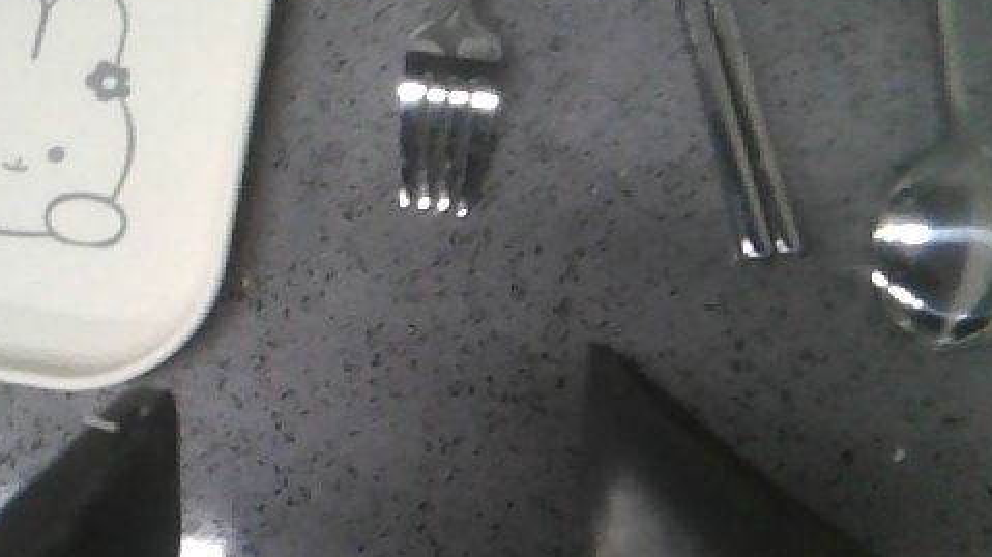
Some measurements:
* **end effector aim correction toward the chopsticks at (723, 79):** 8.5 centimeters to the right; 0.4 centimeters up
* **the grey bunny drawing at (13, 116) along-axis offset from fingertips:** 15.5 centimeters
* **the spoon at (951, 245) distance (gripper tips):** 18.6 centimeters
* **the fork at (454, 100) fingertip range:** 15.4 centimeters
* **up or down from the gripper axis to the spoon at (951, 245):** down
